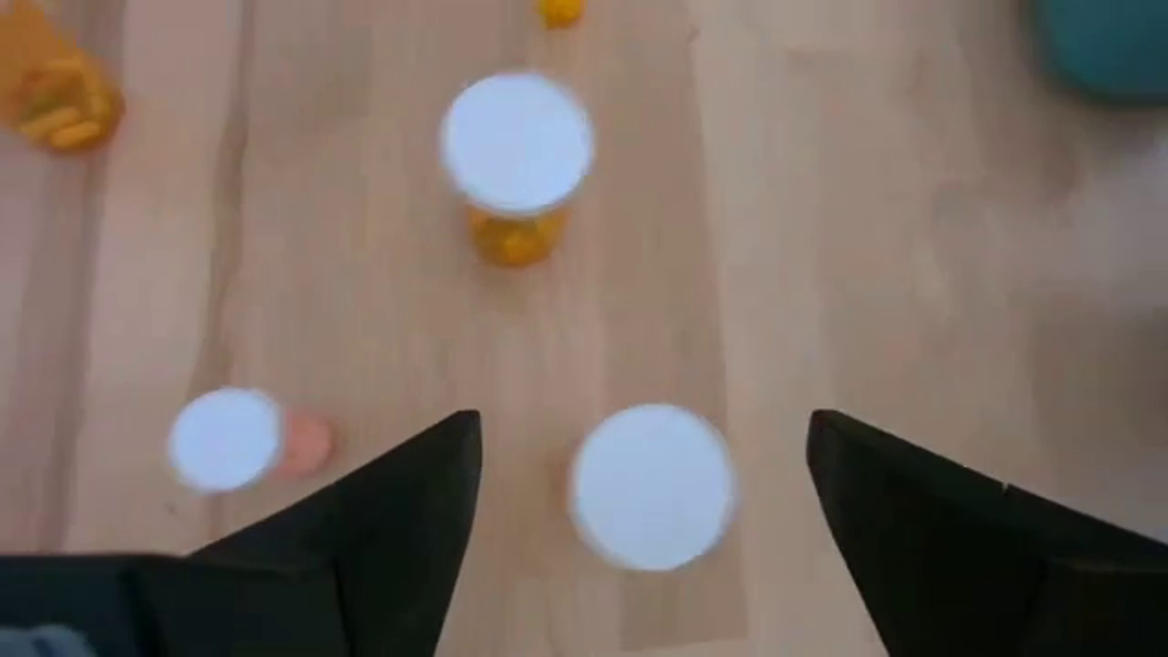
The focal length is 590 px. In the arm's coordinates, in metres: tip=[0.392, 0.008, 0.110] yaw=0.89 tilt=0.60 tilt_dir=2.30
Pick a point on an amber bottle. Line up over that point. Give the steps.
Amber bottle: at (517, 156)
Going straight down, the gripper lands at: (604, 444)
Offset right in the picture ≈ -0.026 m
Offset up in the picture ≈ 0.083 m
Picture right, in the arm's axes = (cos(yaw), sin(yaw)) = (cos(0.89), sin(0.89)) = (0.629, 0.777)
Picture up, in the arm's axes = (-sin(yaw), cos(yaw)) = (-0.777, 0.629)
Move = offset right * picture right + offset up * picture up = -0.026 * (0.629, 0.777) + 0.083 * (-0.777, 0.629) = (-0.081, 0.032) m
Goal = tip + move = (0.392, 0.008) + (-0.081, 0.032) = (0.311, 0.040) m
Length of the move = sqrt((-0.081)^2 + 0.032^2) = 0.087 m
Lined up already (within 0.02 m)? 0.087 >= 0.02, so no
